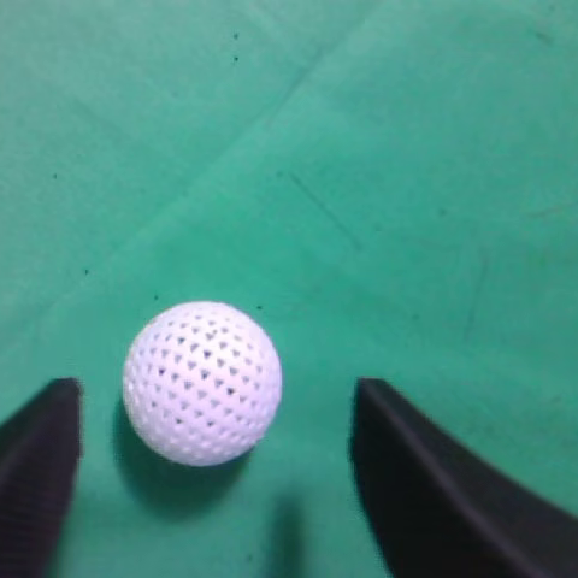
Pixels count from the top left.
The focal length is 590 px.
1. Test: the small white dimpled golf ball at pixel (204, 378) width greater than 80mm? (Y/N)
N
